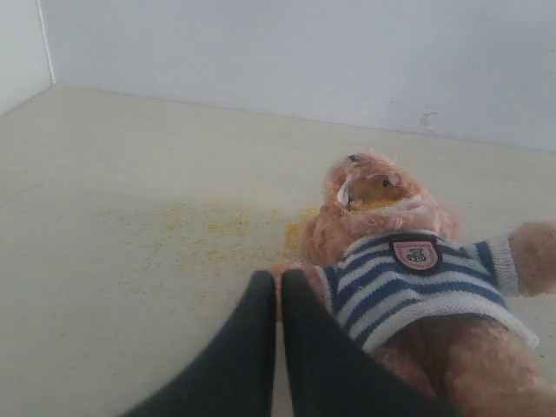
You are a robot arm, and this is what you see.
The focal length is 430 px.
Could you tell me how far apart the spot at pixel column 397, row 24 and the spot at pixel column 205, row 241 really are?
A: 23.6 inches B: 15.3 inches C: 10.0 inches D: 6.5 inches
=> B: 15.3 inches
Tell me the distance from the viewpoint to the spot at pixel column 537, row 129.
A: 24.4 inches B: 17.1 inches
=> A: 24.4 inches
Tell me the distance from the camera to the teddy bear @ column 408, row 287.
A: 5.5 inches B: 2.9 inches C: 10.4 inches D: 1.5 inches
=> C: 10.4 inches
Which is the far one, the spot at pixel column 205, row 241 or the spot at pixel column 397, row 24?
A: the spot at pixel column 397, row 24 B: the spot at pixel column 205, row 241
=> A: the spot at pixel column 397, row 24
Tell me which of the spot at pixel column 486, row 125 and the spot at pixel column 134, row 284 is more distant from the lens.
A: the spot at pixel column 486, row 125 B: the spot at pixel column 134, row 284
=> A: the spot at pixel column 486, row 125
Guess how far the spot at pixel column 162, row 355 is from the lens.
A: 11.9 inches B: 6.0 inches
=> A: 11.9 inches
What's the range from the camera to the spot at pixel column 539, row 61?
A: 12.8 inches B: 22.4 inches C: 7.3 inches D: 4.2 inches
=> B: 22.4 inches
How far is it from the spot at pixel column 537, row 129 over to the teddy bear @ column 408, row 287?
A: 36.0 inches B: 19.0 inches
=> B: 19.0 inches
